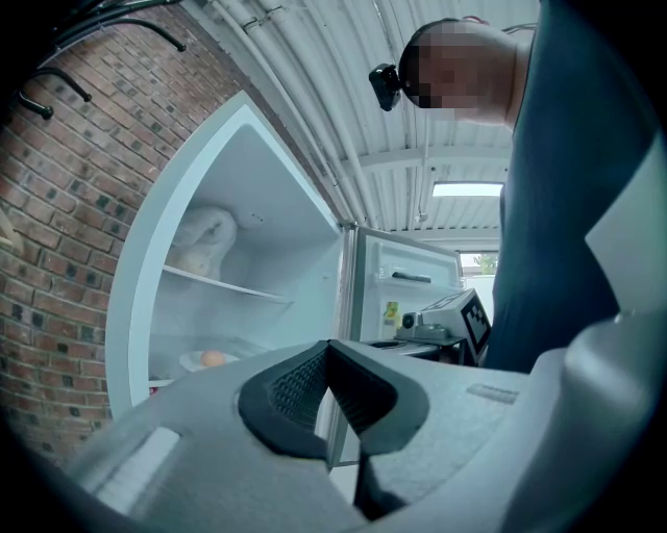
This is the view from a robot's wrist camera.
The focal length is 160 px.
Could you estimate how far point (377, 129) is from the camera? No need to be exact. 130 cm
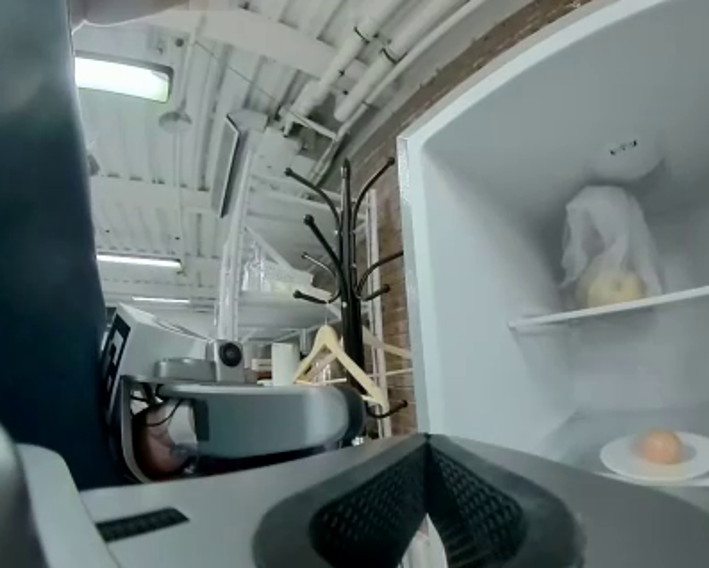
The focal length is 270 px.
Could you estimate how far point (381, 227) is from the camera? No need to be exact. 148 cm
